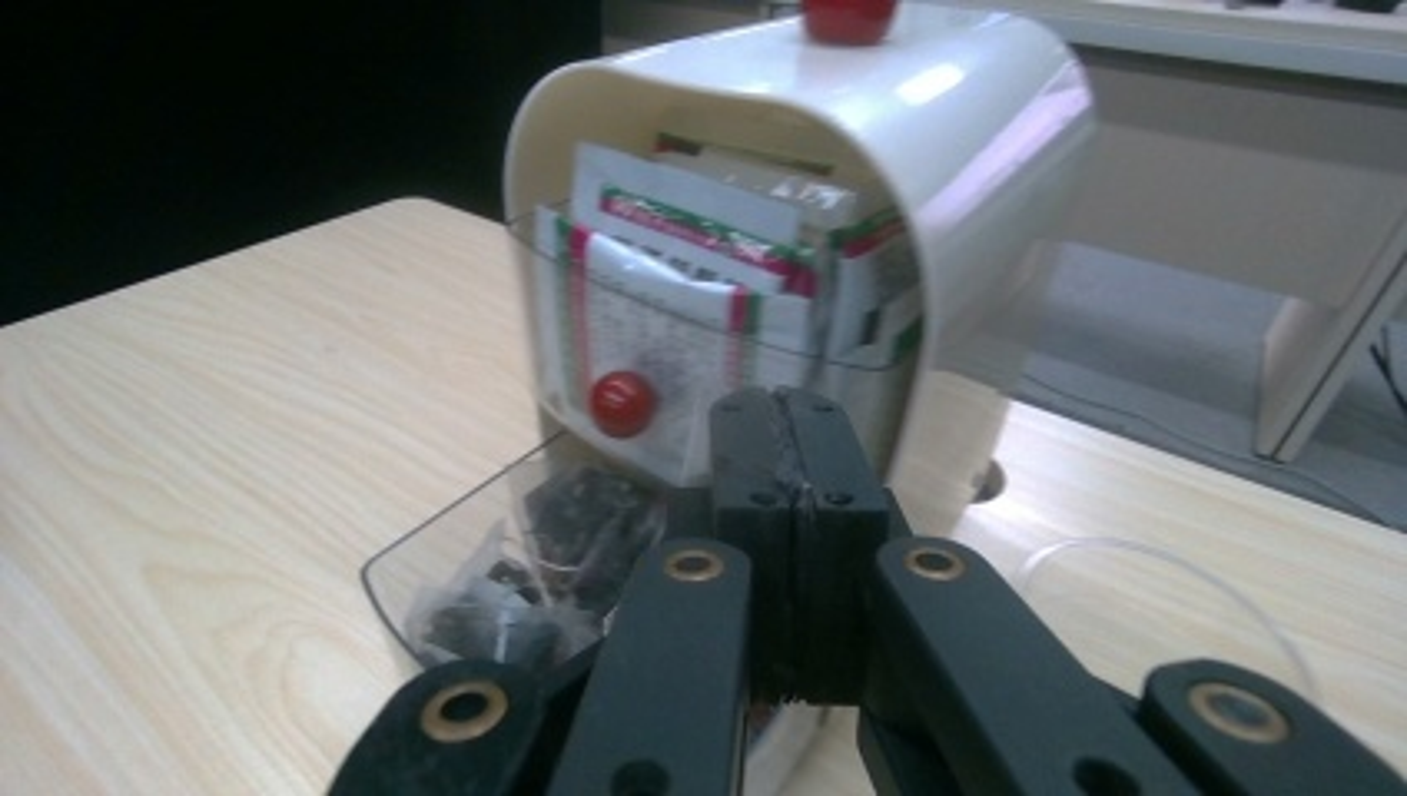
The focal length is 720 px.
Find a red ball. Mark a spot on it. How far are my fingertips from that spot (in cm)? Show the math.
Where the fingertips would meet: pixel (759, 439), depth: about 11.2 cm
Red ball: pixel (622, 393), depth: about 17.8 cm
Ahead = object depth - fingertip depth = 17.8 - 11.2 = 6.6 cm
Right of the fingertips: about -2.9 cm
Down from the fingertips: about -0.8 cm
Total distance = sqrt(ahead^2 + right^2 + down^2) = sqrt(6.6^2 + (-2.9)^2 + (-0.8)^2) = 7.3 cm
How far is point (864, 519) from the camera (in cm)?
8.0
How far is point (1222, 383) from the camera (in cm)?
156.8
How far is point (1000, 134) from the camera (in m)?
0.17
